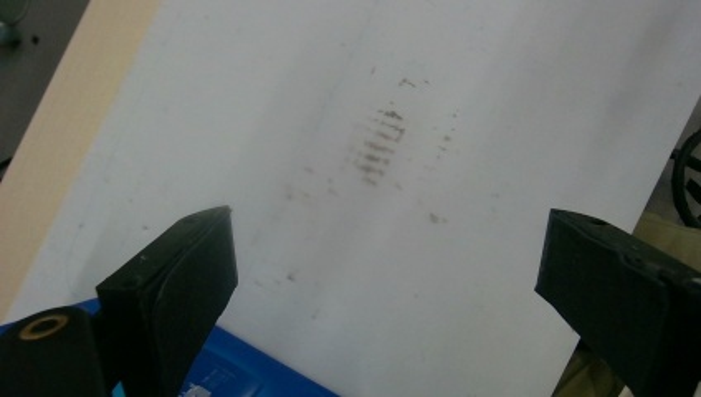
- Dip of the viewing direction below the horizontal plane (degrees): 85°
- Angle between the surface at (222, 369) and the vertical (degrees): 17°
